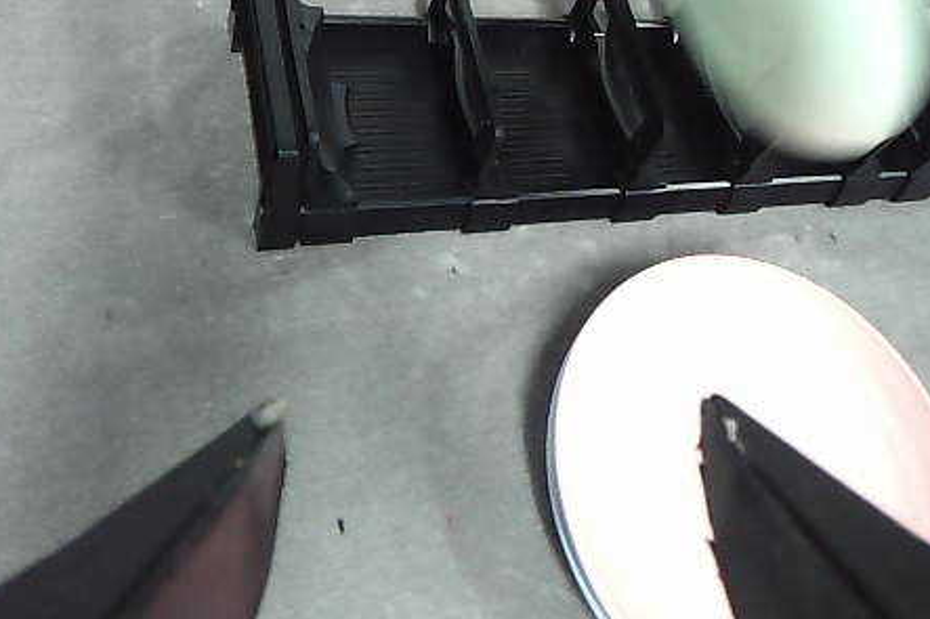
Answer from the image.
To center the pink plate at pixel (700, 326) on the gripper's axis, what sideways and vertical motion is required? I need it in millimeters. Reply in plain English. The gripper should go 94 millimetres right and 138 millimetres down.
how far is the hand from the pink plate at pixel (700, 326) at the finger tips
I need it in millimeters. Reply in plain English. About 333 millimetres.
